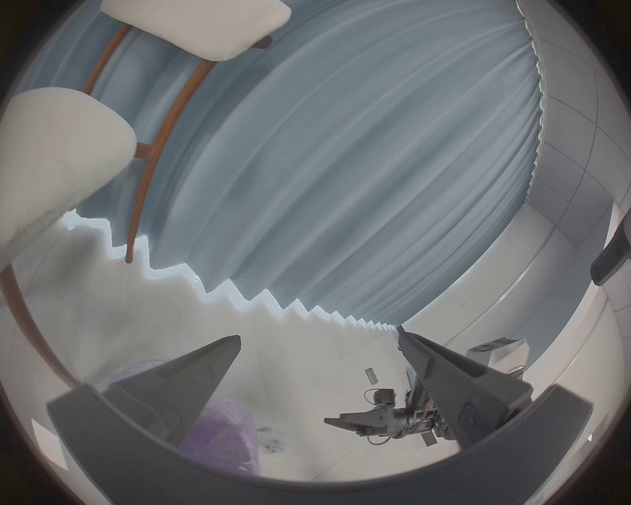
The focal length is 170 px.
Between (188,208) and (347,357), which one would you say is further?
(347,357)

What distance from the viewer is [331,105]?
0.340m

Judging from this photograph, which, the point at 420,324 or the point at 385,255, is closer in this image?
the point at 385,255

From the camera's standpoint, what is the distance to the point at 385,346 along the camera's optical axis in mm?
1479

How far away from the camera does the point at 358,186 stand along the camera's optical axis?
49.0 cm

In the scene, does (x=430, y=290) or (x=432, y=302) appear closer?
(x=430, y=290)

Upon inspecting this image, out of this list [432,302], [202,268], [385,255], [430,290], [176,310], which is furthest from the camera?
[432,302]

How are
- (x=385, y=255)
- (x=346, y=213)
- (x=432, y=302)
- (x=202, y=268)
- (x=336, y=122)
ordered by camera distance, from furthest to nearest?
1. (x=432, y=302)
2. (x=385, y=255)
3. (x=346, y=213)
4. (x=202, y=268)
5. (x=336, y=122)

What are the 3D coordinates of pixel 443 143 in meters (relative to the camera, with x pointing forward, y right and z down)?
(0.518, 0.521, -0.446)

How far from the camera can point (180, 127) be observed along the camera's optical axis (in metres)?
0.259

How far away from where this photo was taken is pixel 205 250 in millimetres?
514

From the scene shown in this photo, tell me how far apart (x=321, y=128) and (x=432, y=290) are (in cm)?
199.2

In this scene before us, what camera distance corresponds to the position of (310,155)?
14.99 inches

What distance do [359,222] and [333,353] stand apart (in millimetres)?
725

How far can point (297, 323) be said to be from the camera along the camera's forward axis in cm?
85.0

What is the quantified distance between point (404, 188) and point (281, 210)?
18.69 inches

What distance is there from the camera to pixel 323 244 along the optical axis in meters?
0.703

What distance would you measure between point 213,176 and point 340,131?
33.0cm

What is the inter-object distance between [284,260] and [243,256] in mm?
156

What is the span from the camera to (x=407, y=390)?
1.144 m

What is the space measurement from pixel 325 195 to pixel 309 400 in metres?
0.768

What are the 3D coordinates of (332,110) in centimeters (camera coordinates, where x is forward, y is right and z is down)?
(34.3, 4.1, -35.1)

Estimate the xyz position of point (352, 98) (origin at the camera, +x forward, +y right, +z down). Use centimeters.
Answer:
(32.5, 9.0, -38.1)
